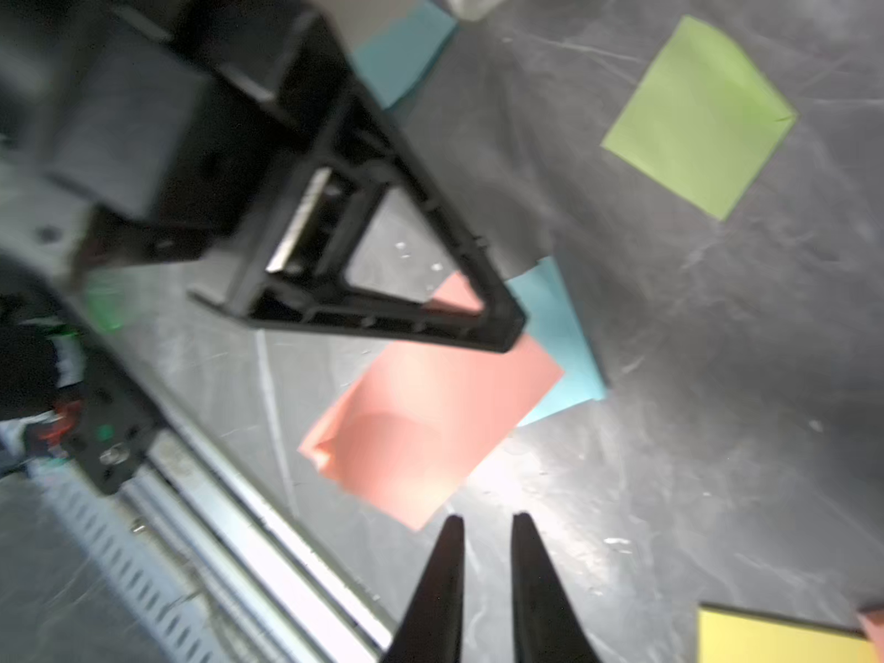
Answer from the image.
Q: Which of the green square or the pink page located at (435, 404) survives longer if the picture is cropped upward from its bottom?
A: the green square
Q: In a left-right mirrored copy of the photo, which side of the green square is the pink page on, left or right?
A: right
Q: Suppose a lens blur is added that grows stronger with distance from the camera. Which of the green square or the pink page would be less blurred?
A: the pink page
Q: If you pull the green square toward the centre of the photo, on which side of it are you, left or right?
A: left
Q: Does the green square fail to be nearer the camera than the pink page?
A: yes
